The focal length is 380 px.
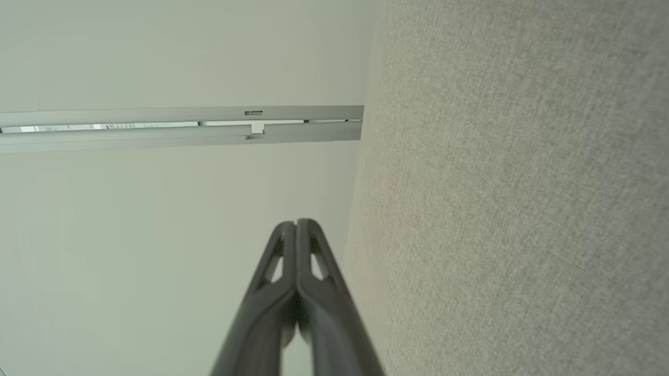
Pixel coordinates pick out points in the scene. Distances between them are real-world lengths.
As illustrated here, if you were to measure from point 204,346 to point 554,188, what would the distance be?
38.84 inches

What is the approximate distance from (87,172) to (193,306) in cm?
40.7

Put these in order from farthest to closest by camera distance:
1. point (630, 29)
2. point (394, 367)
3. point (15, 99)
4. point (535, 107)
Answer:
1. point (15, 99)
2. point (394, 367)
3. point (535, 107)
4. point (630, 29)

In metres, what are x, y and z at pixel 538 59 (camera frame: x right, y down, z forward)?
(0.087, -0.055, 0.178)

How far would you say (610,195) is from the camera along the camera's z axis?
149mm

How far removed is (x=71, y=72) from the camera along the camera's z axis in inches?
23.62

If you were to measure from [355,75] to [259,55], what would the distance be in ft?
0.597

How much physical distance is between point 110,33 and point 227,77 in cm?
20.2

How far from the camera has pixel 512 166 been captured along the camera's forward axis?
0.196m

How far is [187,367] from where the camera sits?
38.57 inches

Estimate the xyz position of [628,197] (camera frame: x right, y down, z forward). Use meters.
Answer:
(0.100, 0.003, 0.143)

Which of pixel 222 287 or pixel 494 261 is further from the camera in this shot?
pixel 222 287

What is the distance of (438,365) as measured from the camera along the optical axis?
269mm

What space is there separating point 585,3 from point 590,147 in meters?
0.054

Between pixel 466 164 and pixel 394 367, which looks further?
pixel 394 367

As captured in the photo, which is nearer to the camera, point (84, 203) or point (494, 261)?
point (494, 261)

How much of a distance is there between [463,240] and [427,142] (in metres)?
0.075

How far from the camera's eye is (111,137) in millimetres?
644

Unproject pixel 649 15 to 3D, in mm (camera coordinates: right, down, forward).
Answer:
(100, -55, 133)

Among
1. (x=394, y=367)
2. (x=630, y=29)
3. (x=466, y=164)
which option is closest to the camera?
(x=630, y=29)

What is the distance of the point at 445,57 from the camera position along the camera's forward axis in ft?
0.825

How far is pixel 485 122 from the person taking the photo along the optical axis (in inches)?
8.45

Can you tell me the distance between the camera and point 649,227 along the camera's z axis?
0.136 m
